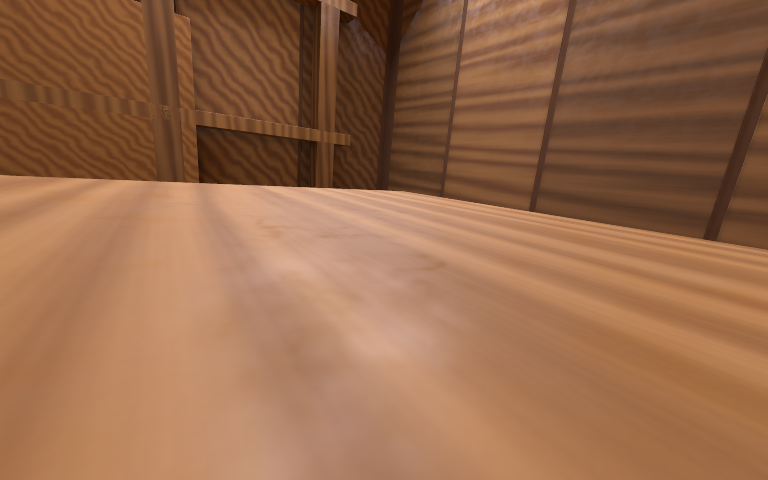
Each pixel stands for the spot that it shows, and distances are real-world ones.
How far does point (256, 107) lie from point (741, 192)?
71.10 inches

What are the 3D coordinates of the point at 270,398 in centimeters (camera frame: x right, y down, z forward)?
(-2.1, 2.9, 5.4)

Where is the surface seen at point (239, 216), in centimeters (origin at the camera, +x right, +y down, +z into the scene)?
(-11.0, -1.8, 22.2)

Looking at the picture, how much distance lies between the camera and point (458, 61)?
1.440 m

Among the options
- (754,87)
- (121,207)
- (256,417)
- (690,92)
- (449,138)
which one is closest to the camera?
(256,417)

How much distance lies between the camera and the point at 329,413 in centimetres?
5.2

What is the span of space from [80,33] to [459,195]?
5.178ft

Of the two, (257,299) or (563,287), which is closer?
(257,299)

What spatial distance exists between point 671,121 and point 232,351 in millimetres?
1221

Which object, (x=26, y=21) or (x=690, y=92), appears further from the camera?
(x=26, y=21)

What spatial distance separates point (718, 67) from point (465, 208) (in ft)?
3.036

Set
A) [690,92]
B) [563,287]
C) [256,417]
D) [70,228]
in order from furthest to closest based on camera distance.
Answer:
1. [690,92]
2. [70,228]
3. [563,287]
4. [256,417]

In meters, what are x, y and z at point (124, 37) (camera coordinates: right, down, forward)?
(-0.948, -0.740, 1.072)

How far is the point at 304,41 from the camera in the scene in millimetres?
1539

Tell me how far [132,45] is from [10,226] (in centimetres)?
139.8

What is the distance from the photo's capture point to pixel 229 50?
1.362 meters

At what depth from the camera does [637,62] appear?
0.899 m

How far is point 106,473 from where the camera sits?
39mm

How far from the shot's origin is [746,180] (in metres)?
0.744

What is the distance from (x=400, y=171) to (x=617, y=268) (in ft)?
5.700

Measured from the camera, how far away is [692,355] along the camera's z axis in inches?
3.18

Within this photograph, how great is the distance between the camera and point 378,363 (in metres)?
0.066
